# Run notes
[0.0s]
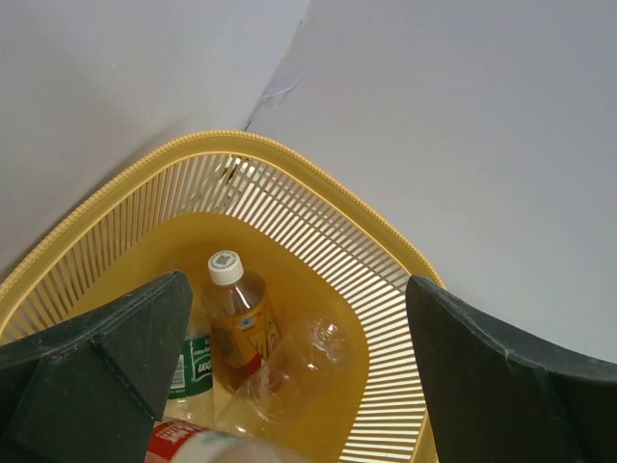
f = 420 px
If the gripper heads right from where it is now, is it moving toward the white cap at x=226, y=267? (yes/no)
no
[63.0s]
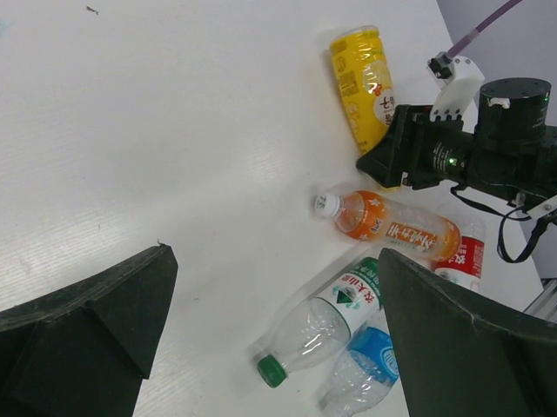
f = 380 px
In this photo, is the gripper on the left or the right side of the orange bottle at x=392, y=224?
left
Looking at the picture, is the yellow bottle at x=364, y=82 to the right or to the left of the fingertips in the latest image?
right
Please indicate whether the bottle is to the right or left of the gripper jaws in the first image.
left
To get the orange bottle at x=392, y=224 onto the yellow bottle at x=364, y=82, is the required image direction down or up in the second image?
up
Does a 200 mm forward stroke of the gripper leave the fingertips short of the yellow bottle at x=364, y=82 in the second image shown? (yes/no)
yes
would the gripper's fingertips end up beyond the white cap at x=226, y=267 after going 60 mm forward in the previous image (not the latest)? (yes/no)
no
